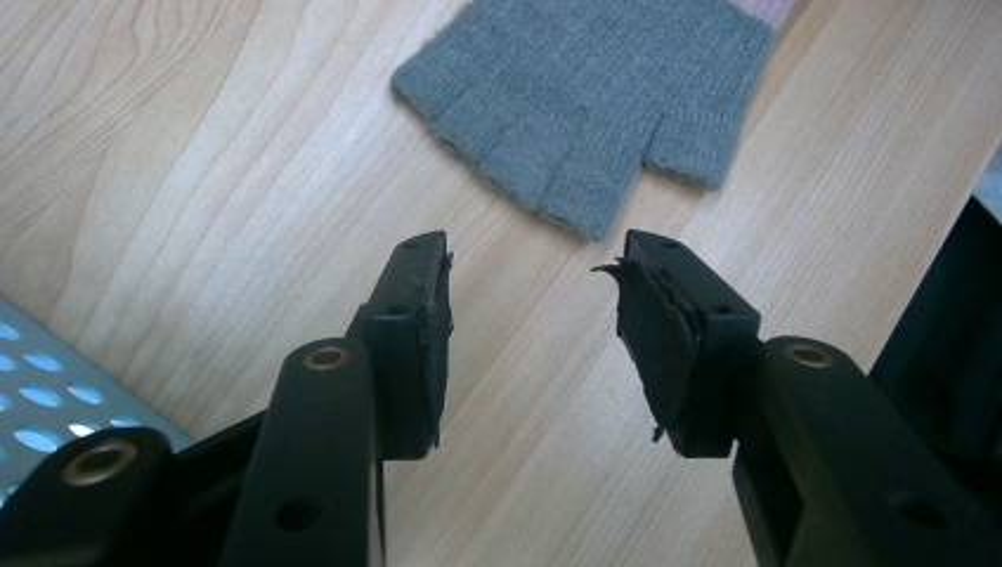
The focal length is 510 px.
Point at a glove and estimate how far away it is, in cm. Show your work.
Pixel: (591, 100)
Opposite edges: (424, 120), (743, 120)
Size in pixels = 743 − 424 = 319 px
True size ≈ 11.3 cm
Depth = focal length × true size ÷ size in pixels = 510 × 11.3 ÷ 319 = 18.1 cm
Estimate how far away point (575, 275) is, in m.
0.18
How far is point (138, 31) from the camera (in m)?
0.18
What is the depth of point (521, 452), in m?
0.17
